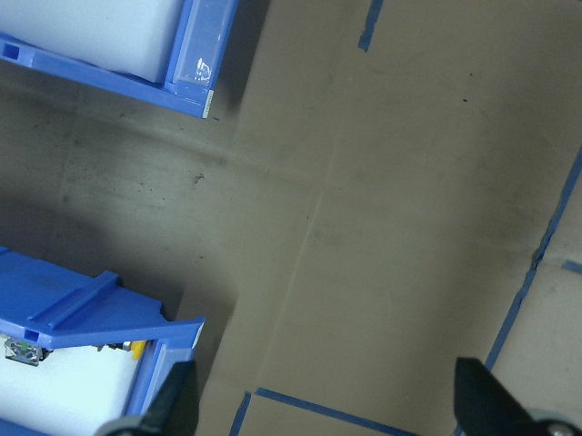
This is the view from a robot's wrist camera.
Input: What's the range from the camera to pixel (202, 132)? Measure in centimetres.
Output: About 41.6 cm.
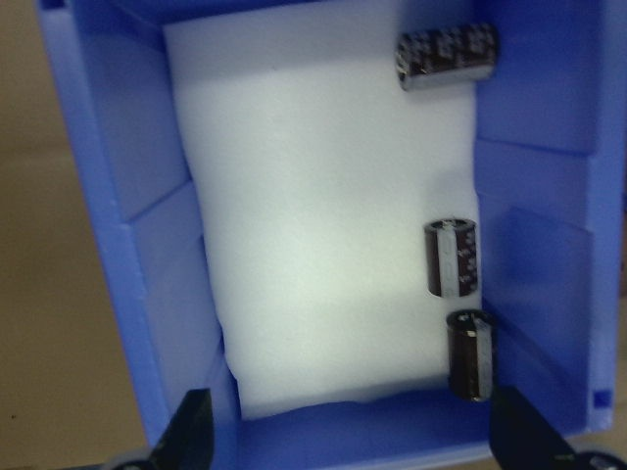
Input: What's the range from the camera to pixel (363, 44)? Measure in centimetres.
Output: About 26.0 cm.
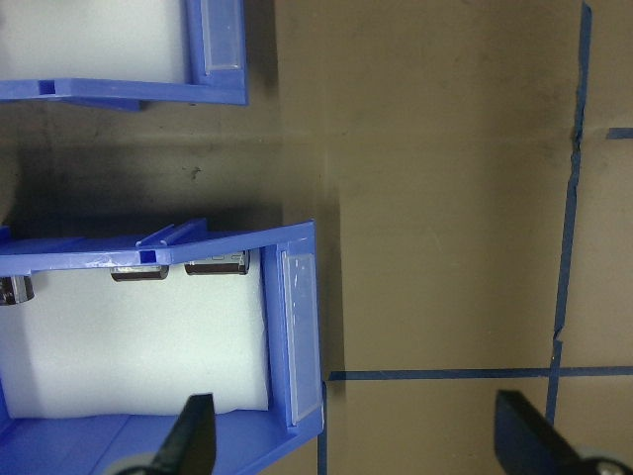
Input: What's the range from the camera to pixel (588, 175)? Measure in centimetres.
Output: About 43.2 cm.
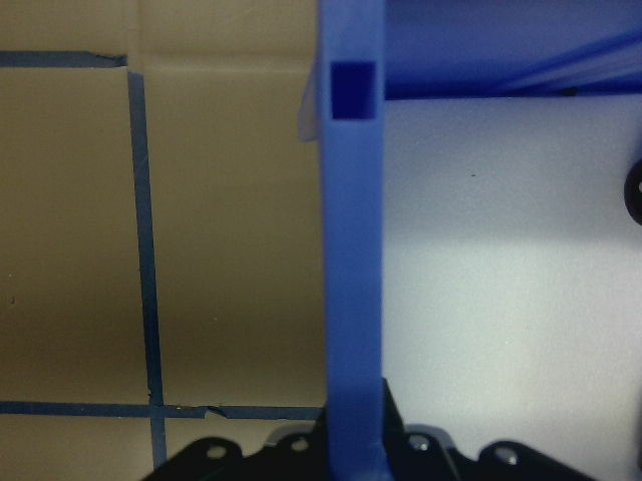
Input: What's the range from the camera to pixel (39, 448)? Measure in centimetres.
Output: About 34.0 cm.
